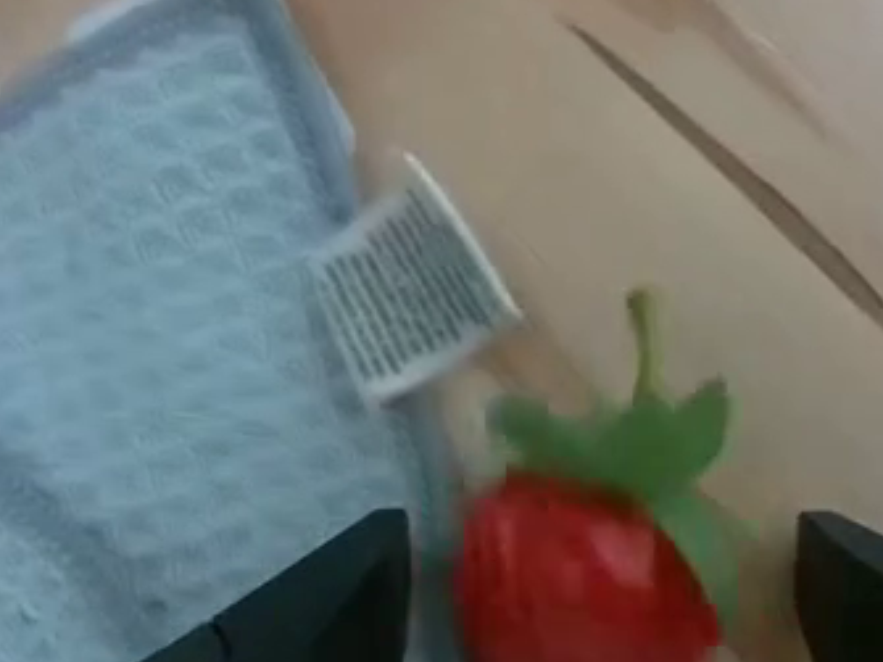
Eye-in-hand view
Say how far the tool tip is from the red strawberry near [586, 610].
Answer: The fingertips are 2.1 cm from the red strawberry near [586, 610].
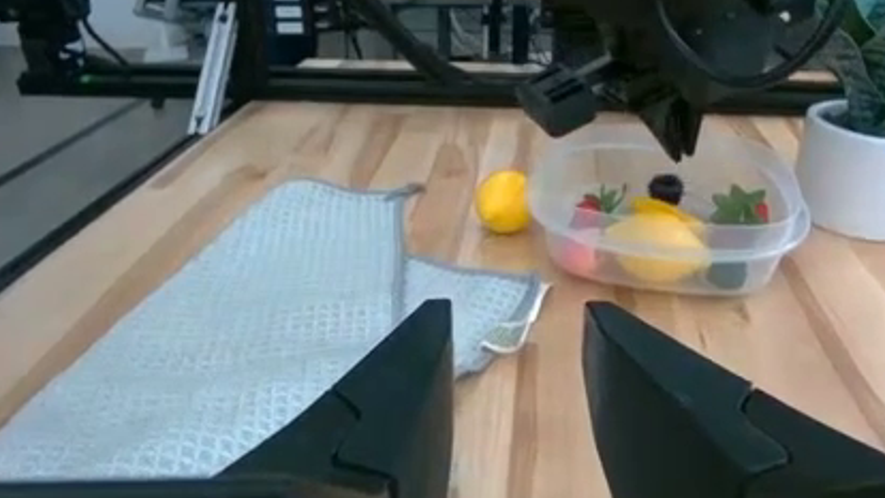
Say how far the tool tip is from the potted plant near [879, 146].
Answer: The fingertips are 42.9 cm from the potted plant near [879, 146].
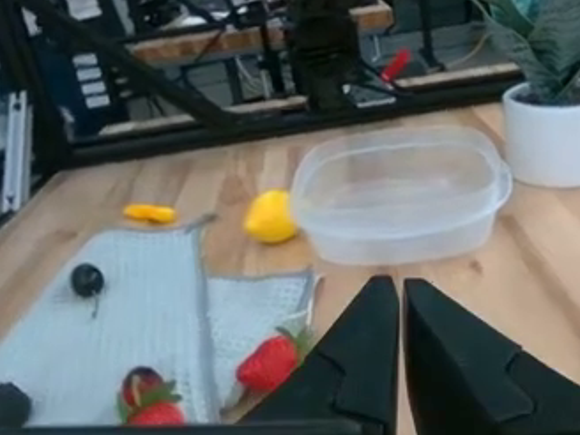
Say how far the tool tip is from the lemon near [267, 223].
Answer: The fingertips are 35.8 cm from the lemon near [267, 223].
